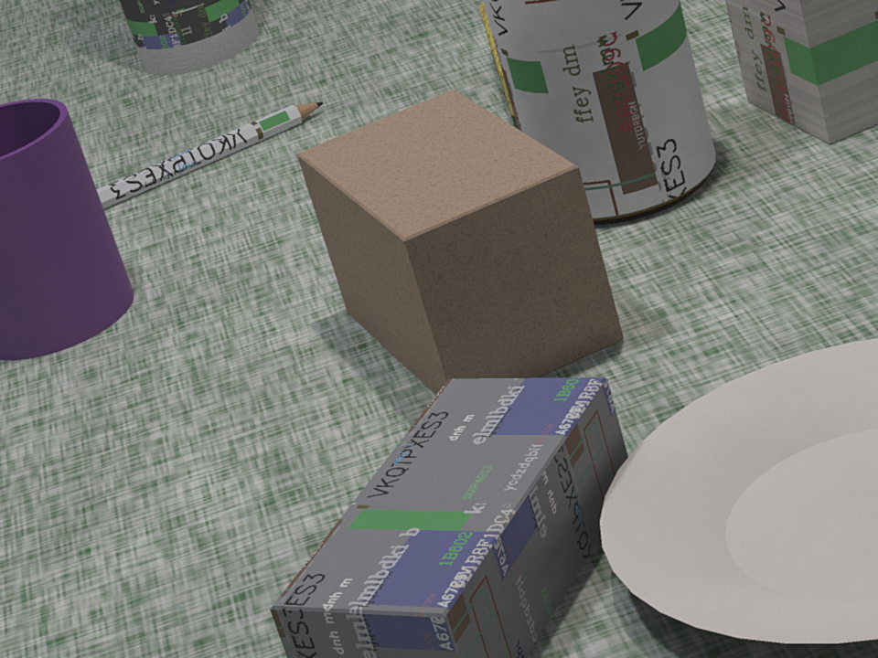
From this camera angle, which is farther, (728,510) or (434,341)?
(434,341)

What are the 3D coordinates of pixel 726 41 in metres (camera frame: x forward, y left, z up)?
(1.067, -0.130, 0.130)

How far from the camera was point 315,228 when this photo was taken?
100.4cm

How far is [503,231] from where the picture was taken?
31.77 inches

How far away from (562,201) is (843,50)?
17.6 cm

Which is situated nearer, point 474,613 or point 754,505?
point 474,613

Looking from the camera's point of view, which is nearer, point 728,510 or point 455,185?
point 728,510

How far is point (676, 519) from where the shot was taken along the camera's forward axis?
2.323ft

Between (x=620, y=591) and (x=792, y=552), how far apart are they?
5.2 cm

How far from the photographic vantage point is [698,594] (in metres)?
0.666

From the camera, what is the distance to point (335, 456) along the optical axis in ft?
2.695

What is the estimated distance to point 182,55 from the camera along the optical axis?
122.5 centimetres

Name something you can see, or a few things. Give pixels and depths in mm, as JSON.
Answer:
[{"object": "box", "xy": [464, 527], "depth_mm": 678}]

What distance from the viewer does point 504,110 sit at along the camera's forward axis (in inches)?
41.94

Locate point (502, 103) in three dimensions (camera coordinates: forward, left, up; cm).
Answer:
(107.3, -2.9, 10.3)

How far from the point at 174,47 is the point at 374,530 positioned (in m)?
0.584

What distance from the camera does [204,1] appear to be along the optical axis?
1.215 metres

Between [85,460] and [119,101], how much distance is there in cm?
38.6
